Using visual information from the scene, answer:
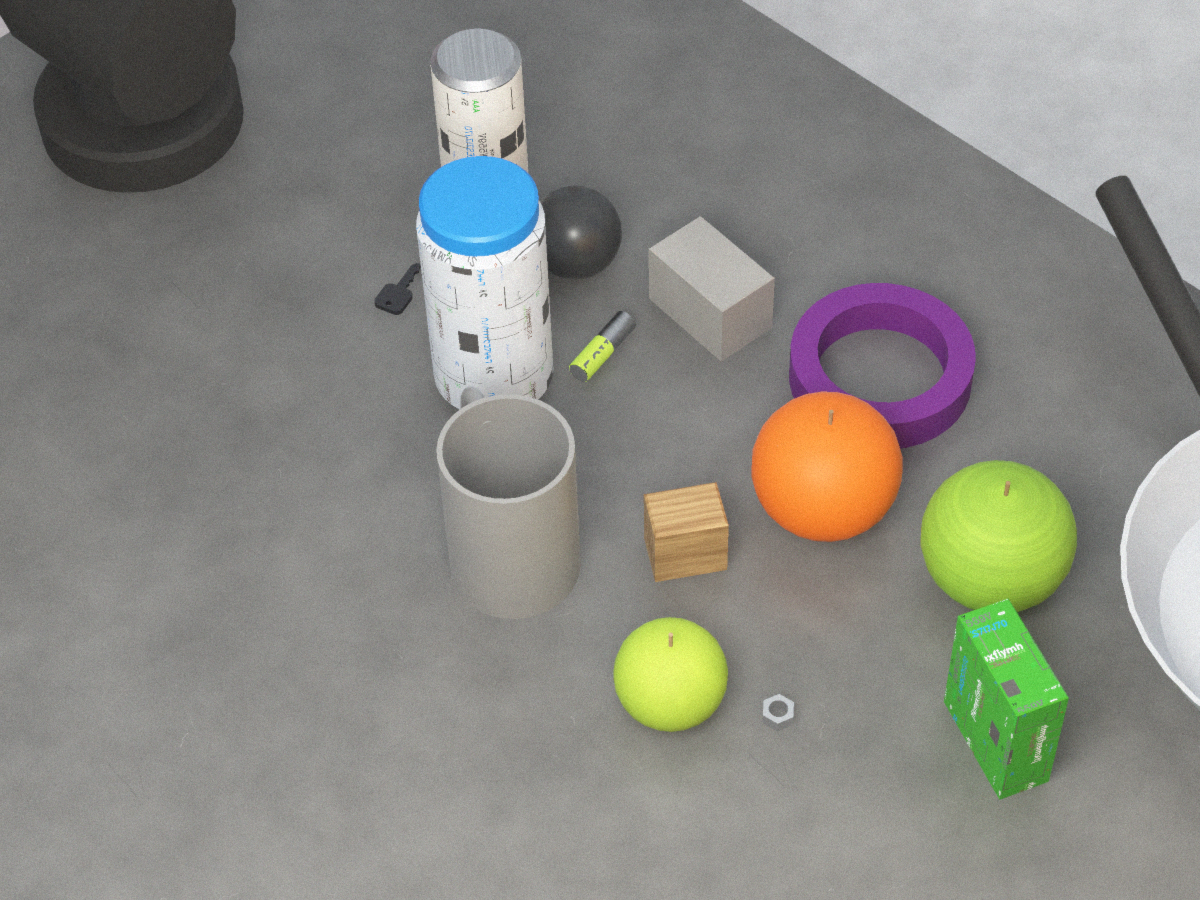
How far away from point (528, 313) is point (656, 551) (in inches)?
6.05

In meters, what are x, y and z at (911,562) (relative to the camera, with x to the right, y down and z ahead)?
(0.174, 0.063, 1.372)

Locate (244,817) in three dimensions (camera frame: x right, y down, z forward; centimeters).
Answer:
(-18.5, 19.1, 128.1)

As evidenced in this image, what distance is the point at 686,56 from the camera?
5.336 feet

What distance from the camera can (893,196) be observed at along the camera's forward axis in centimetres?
154.4

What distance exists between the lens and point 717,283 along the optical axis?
144.1 centimetres

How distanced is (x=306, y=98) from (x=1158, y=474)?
2.007ft

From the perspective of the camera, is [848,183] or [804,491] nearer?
[804,491]

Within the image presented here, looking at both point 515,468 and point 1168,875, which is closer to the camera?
point 1168,875

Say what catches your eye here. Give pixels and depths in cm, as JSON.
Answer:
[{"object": "box", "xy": [1004, 698], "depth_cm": 122.2}, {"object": "block", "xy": [685, 531], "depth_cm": 133.4}]

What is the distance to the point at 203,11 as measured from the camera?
1499mm

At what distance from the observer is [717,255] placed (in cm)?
145.4

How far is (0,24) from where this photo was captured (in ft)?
8.378

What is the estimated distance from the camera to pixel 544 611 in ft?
4.447

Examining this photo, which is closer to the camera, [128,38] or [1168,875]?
[1168,875]

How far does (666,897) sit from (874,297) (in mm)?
403

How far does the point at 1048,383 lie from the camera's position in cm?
144.8

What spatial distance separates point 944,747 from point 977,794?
3.2cm
